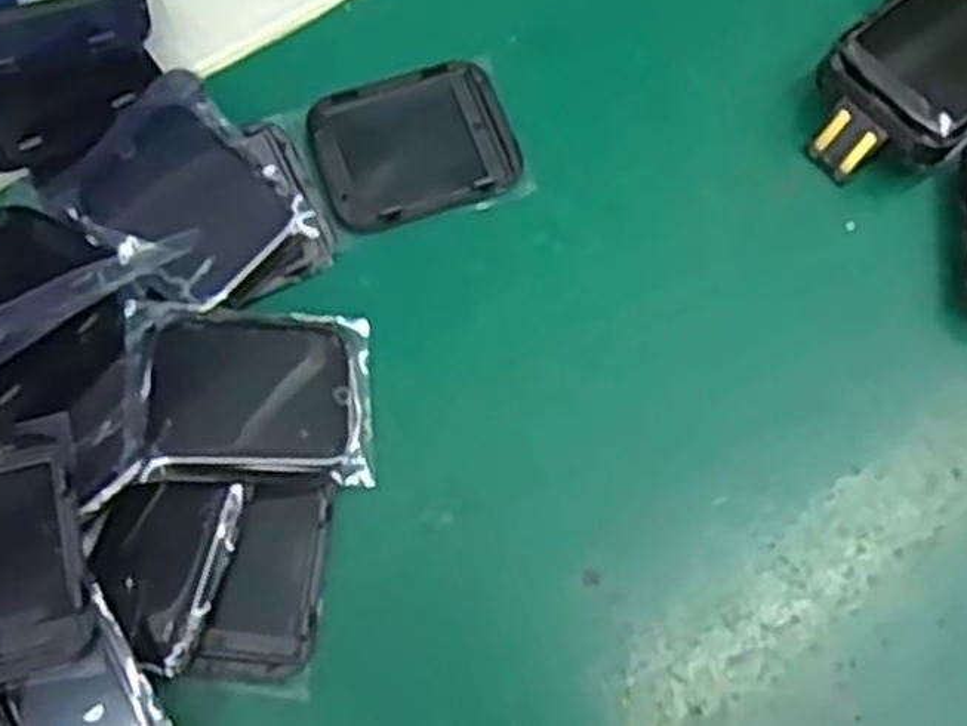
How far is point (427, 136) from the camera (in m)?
0.234
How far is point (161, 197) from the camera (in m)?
0.217
